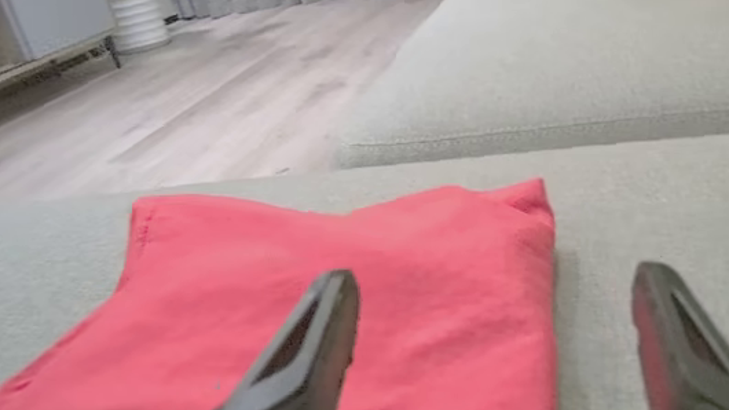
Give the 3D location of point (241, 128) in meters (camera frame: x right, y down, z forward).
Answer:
(-0.336, -0.212, 2.010)

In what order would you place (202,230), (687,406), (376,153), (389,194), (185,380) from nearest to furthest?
(687,406), (185,380), (202,230), (389,194), (376,153)

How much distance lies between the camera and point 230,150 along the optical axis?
184.2 cm

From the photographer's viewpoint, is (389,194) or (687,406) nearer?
(687,406)

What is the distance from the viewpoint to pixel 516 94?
2.127ft

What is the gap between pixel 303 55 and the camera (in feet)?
8.931

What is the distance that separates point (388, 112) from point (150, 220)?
1.235ft

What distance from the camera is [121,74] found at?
3016 millimetres

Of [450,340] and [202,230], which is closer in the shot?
[450,340]

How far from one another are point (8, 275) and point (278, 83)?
78.13 inches

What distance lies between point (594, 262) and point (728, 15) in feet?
1.871

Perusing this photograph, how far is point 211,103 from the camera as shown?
2.313 meters

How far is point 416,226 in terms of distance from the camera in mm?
285

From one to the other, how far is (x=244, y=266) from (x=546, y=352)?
5.19 inches

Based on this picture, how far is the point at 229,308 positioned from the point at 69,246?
0.237m

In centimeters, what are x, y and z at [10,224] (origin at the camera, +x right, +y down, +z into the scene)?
(-25.9, 1.6, 55.2)

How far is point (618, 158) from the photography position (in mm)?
408

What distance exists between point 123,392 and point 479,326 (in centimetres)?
13.0

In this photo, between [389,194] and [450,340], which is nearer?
[450,340]

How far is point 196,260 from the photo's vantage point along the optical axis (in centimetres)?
31.2

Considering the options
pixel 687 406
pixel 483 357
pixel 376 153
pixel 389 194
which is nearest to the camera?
pixel 687 406

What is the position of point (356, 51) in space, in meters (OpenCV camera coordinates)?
(-0.021, -0.566, 2.588)

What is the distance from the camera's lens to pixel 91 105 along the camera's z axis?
8.660 ft
